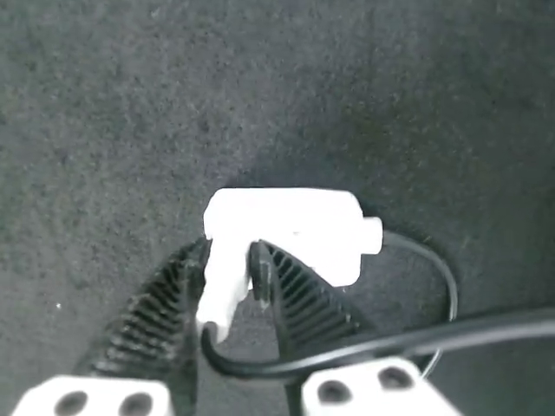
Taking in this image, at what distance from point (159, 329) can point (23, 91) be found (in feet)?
0.476

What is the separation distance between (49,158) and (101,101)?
4.0cm

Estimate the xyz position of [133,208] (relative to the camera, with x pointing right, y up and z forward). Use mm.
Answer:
(-71, -3, 201)

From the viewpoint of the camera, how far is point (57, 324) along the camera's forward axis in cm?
23.2

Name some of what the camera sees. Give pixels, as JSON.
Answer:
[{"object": "black cord", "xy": [347, 351]}, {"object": "held plug", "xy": [221, 290]}, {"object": "outlet socket", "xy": [286, 227]}]

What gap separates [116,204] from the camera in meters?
0.200

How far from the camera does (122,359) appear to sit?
8.4cm

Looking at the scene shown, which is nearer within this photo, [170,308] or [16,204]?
[170,308]

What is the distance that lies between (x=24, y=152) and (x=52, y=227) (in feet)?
0.134

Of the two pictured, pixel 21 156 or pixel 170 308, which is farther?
pixel 21 156

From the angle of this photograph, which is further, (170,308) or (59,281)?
(59,281)

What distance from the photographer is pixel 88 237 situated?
0.208 m

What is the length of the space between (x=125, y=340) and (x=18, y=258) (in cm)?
16.4

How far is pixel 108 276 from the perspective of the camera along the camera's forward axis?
0.217m

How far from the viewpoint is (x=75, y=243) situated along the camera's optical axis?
0.688 ft

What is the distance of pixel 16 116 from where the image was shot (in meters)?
0.184

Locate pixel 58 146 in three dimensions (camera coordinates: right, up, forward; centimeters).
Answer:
(-10.2, 2.7, 18.9)

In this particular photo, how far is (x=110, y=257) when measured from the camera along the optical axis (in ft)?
0.697
